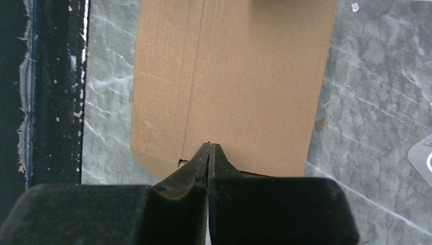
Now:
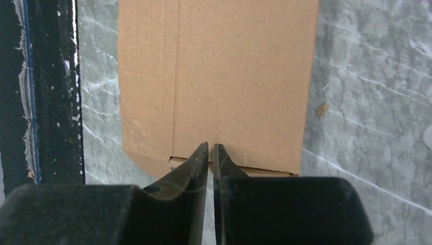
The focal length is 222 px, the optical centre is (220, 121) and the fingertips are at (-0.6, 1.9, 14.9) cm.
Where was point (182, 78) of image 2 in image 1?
[199, 85]
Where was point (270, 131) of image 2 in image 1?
[279, 141]
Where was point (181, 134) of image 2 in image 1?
[192, 138]
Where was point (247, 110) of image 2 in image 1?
[260, 120]
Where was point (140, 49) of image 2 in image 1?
[159, 52]
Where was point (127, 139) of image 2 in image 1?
[135, 139]
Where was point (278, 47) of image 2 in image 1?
[293, 65]
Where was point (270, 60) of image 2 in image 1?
[284, 76]
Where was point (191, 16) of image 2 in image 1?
[213, 26]
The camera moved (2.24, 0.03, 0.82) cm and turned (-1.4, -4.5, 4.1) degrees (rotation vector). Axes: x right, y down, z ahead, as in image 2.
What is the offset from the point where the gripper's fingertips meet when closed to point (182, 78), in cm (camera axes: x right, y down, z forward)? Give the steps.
In image 1: (199, 85)
Lens distortion: small
With the camera's turn undone = (199, 85) rotated by (1.4, 4.5, -4.1) degrees = (214, 81)
Parallax in x = 214 − 182 = 32 px
Pixels from centre = 214 − 220 = -6 px
Depth = (focal length × move right − pixels from centre × move ahead) ÷ parallax = (222 × 2.24 − (-6) × 0.82) ÷ 32 = (497.28 − (-4.92)) ÷ 32 = 502.2 ÷ 32 = 15.7 cm
Right of the camera = (x − centre x) × depth ÷ focal length = (182 − 220) × 15.7 ÷ 222 = -2.7 cm
Down from the camera = (y − centre y) × depth ÷ focal length = (78 − 121) × 15.7 ÷ 222 = -3.0 cm
From the fingertips = (right, down, depth) − fingertips = (-2.7, -3.0, 15.7) − (-0.6, 1.9, 14.9) = (-2.1, -4.9, 0.8) cm
Would closing now pinch that exact spot? no
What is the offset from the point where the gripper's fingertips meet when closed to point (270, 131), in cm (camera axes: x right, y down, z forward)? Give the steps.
In image 1: (279, 141)
Lens distortion: small
With the camera's turn undone = (279, 141) rotated by (1.4, 4.5, -4.1) degrees = (299, 131)
Parallax in x = 299 − 270 = 29 px
Pixels from centre = 299 − 220 = 79 px
Depth = (focal length × move right − pixels from centre × move ahead) ÷ parallax = (222 × 2.24 − 79 × 0.82) ÷ 29 = (497.28 − 64.78) ÷ 29 = 432.5 ÷ 29 = 14.9 cm
Right of the camera = (x − centre x) × depth ÷ focal length = (270 − 220) × 14.9 ÷ 222 = 3.4 cm
Down from the camera = (y − centre y) × depth ÷ focal length = (131 − 121) × 14.9 ÷ 222 = 0.7 cm
From the fingertips = (right, down, depth) − fingertips = (3.4, 0.7, 14.9) − (-0.6, 1.9, 14.9) = (4.0, -1.2, 0.0) cm
Would closing now pinch that exact spot? maybe
